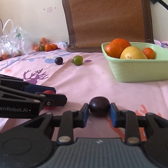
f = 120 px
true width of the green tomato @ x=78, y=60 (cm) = 3.1
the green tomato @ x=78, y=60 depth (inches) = 12.4
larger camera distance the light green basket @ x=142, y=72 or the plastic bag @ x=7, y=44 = plastic bag
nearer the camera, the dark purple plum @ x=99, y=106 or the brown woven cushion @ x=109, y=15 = dark purple plum
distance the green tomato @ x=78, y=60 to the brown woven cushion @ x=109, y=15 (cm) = 27.1
